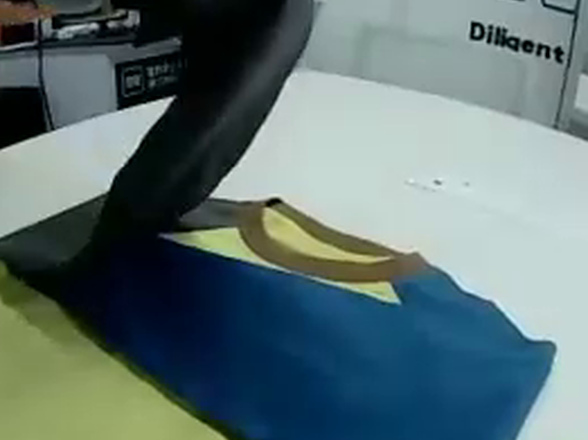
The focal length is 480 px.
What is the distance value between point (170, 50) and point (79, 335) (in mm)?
2205

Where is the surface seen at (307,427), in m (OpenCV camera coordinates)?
(0.006, 0.084, 0.181)

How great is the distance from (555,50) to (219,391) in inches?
102.54

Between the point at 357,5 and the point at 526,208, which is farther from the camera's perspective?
the point at 357,5

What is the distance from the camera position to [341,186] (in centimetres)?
44.2

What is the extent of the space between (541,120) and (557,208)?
2.192 m

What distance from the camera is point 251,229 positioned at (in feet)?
1.106

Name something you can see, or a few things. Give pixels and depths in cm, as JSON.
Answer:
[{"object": "brown collar", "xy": [339, 258], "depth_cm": 31.6}, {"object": "blue panel", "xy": [327, 355], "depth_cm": 22.3}]

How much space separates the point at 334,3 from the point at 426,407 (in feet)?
8.425

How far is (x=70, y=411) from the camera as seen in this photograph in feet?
0.587

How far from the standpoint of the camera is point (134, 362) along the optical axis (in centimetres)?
21.1

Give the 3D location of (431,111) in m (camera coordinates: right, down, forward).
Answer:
(0.251, -0.204, 0.838)

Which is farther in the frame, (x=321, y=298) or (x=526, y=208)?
(x=526, y=208)

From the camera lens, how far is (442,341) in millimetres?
239

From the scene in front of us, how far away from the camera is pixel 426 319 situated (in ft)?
0.845

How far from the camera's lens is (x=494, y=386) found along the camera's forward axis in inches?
8.10

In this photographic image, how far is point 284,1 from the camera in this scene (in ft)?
0.505

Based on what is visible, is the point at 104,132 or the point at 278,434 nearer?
the point at 278,434
